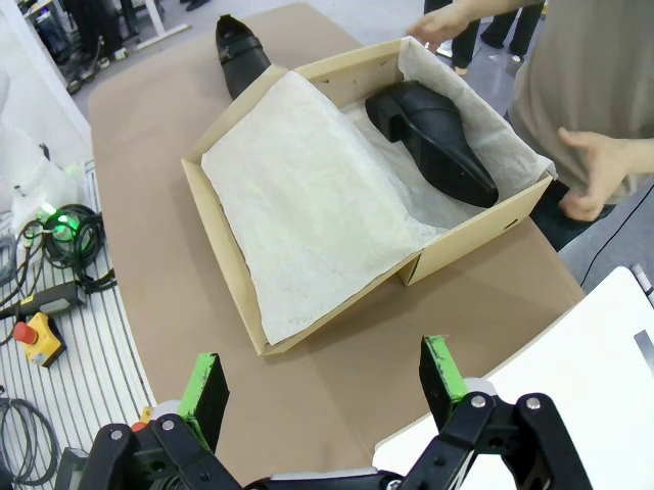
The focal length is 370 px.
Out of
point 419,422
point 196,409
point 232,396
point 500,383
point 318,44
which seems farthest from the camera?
point 318,44

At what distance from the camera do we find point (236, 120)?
52.5 cm

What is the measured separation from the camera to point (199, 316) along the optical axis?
18.51 inches

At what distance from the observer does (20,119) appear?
125.2 centimetres

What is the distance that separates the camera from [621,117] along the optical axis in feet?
1.33

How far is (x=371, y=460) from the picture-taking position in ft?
1.26

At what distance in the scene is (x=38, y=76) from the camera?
1177mm

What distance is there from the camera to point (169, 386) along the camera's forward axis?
1.409 ft

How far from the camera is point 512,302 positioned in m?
0.45

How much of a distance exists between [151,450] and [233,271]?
0.39 meters

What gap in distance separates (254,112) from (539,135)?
0.52 meters

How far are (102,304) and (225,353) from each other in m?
0.36

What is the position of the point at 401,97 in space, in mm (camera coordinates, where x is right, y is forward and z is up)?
(111, 517, 235)

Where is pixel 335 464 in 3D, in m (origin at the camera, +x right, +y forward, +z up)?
(0.010, 0.383, -0.248)

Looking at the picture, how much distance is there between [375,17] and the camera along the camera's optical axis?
2274 millimetres

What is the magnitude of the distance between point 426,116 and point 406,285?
23.8cm

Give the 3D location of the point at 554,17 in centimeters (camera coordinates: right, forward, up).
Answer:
(37.3, 43.4, 38.7)

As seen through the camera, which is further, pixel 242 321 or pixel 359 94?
pixel 359 94

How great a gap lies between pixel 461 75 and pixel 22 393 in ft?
8.20

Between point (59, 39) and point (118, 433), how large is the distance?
3.87m

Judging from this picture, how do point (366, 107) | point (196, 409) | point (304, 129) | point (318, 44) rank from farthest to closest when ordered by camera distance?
point (318, 44) → point (366, 107) → point (304, 129) → point (196, 409)

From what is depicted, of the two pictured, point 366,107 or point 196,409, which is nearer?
point 196,409

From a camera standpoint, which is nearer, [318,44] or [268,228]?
[268,228]
